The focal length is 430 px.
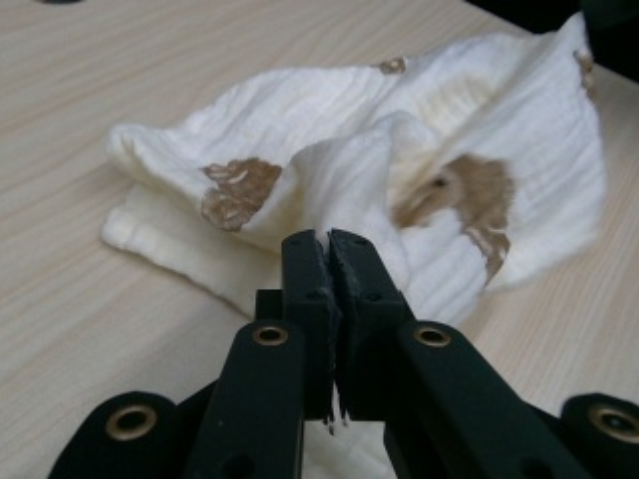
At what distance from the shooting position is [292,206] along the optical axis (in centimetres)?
16.1

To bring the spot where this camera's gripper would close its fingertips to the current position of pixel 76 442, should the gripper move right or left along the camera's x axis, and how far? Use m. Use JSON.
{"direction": "left", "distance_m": 0.031}

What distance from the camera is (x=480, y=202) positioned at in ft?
0.567

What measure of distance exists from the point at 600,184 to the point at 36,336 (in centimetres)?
25.6

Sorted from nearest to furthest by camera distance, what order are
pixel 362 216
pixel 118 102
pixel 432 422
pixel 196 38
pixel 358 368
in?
pixel 432 422
pixel 358 368
pixel 362 216
pixel 118 102
pixel 196 38

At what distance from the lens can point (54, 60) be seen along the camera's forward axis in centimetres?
23.8

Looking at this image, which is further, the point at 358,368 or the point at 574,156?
the point at 574,156

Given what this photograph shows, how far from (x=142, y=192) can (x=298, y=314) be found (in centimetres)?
13.8

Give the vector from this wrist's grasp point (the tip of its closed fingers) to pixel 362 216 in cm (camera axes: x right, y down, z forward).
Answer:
(1.1, -1.3, 1.6)

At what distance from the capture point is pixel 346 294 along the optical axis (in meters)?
0.084

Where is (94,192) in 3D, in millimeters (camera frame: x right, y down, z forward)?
(-103, -22, 190)

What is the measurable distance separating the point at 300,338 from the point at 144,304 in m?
0.113

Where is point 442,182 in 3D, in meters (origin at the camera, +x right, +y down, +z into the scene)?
(0.048, -0.022, 0.174)

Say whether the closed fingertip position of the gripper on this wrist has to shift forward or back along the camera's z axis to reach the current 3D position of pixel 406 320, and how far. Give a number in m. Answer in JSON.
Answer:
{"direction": "back", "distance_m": 0.033}

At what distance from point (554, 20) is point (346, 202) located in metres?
0.361

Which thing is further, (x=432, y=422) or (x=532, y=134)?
(x=532, y=134)

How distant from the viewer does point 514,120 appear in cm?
20.3

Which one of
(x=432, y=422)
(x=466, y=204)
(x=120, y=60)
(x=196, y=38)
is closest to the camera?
(x=432, y=422)

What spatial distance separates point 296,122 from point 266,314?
0.158 m

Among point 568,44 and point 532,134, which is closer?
point 532,134

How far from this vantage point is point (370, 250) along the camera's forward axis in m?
0.099

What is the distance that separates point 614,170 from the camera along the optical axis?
10.53 inches

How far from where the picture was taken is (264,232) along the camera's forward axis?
0.167 metres

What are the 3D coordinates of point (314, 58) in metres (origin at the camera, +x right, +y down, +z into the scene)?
(-0.004, -0.120, 0.286)

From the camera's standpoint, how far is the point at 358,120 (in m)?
0.233

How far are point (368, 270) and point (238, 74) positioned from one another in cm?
21.0

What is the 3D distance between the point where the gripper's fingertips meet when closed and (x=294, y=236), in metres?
0.011
